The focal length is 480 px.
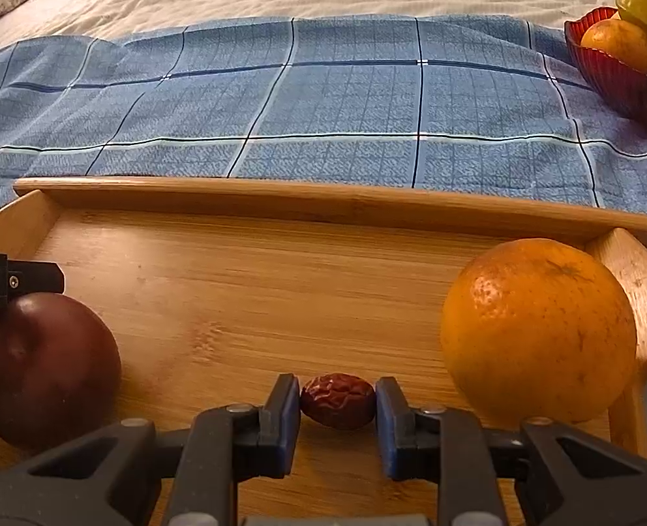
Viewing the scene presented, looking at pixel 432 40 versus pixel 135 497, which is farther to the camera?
pixel 432 40

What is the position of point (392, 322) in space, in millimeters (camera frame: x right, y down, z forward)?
(29, 25, 199)

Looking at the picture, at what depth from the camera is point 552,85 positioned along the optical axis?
339 millimetres

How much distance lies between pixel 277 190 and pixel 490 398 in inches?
5.67

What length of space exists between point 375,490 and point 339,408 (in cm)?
3.3

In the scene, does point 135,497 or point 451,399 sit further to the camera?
point 451,399

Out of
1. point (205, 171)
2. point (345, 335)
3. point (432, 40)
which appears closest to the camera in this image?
point (345, 335)

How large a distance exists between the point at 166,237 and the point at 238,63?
21.7 centimetres

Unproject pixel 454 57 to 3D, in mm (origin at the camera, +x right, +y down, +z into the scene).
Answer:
(108, -172, 369)

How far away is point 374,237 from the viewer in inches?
9.10

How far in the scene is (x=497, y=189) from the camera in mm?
261

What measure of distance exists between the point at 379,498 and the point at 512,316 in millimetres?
76

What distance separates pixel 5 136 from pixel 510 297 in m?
0.43

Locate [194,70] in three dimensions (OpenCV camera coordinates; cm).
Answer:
(-11.4, -16.8, 39.4)

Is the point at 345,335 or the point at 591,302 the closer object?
the point at 591,302

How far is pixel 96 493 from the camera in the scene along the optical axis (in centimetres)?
6.1

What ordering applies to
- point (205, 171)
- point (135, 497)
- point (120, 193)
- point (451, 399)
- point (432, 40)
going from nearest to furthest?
point (135, 497), point (451, 399), point (120, 193), point (205, 171), point (432, 40)

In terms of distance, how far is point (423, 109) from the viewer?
31.6 cm

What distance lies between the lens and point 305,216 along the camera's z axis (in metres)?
0.24

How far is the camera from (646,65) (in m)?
0.28

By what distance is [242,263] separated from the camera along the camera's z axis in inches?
9.03

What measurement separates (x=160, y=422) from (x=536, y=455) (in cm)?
14.7

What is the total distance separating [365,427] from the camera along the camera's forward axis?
168 mm
